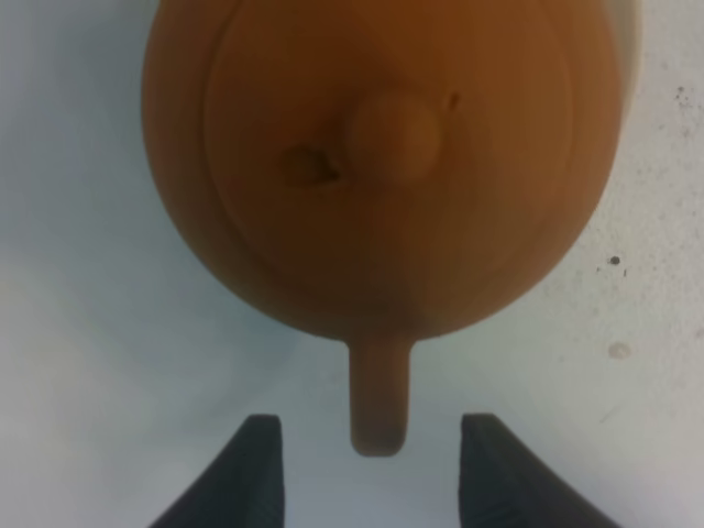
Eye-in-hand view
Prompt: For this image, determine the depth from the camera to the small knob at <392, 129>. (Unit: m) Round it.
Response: About 0.10 metres.

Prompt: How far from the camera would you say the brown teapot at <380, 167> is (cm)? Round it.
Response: About 10 centimetres.

